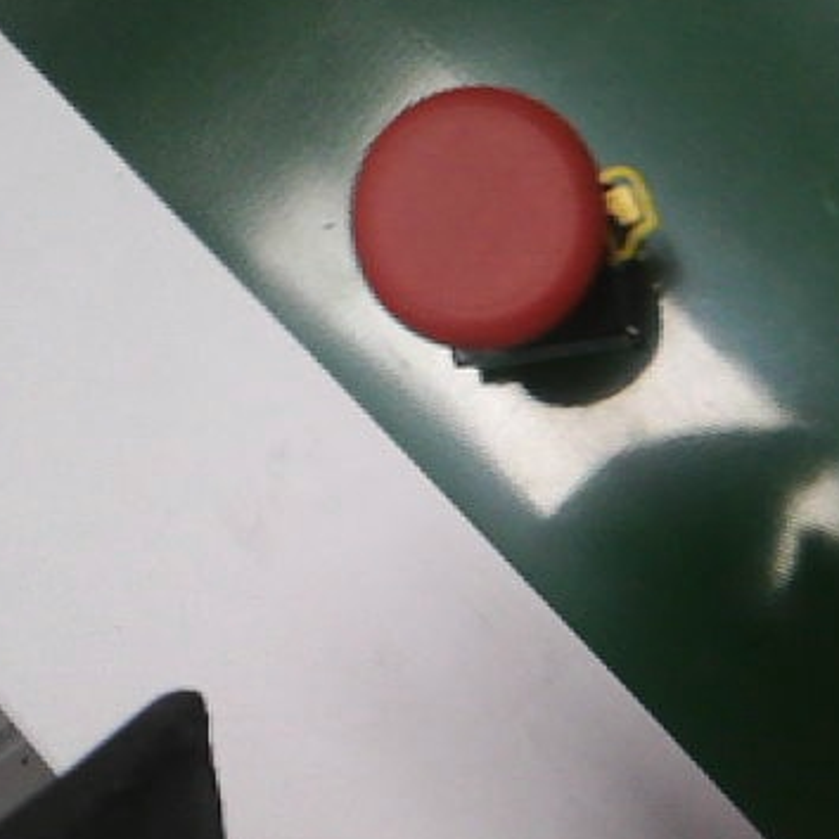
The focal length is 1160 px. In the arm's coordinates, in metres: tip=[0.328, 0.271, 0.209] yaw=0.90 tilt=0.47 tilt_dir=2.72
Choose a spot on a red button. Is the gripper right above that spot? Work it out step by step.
Red button: pixel (477, 193)
Spot straight below the gripper: (645, 674)
Error right in the image ≈ -0.014 m
Error up in the image ≈ 0.068 m
Image right, in the arm's axes = (cos(yaw), sin(yaw)) = (cos(0.90), sin(0.90)) = (0.622, 0.783)
Image up, in the arm's axes = (-sin(yaw), cos(yaw)) = (-0.783, 0.622)
Move = error right * image right + error up * image up = -0.014 * (0.622, 0.783) + 0.068 * (-0.783, 0.622) = (-0.062, 0.031) m
Goal = tip + move = (0.328, 0.271) + (-0.062, 0.031) = (0.266, 0.302) m
Distance to move = sqrt((-0.062)^2 + 0.031^2) = 0.069 m
Lined up (within 0.02 m)? 0.069 >= 0.02, so no
